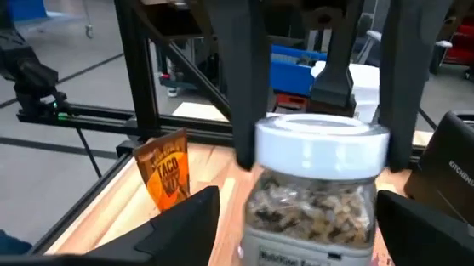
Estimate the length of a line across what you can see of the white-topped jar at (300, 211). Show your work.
Physical size ≈ 3.9 cm
Edge pixels: (246, 204), (375, 221)
Apparent size = sqrt((375 - 246)^2 + (221 - 204)^2) = 130 px
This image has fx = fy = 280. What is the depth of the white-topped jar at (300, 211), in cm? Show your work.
Depth = focal length * physical size / apparent size = 280 * 3.9 / 130 = 8.4 cm
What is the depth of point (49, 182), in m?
1.53
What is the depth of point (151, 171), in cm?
35.4
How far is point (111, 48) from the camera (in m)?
3.55
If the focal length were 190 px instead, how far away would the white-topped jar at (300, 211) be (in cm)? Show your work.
Depth = focal length * physical size / apparent size = 190 * 3.9 / 130 = 5.7 cm
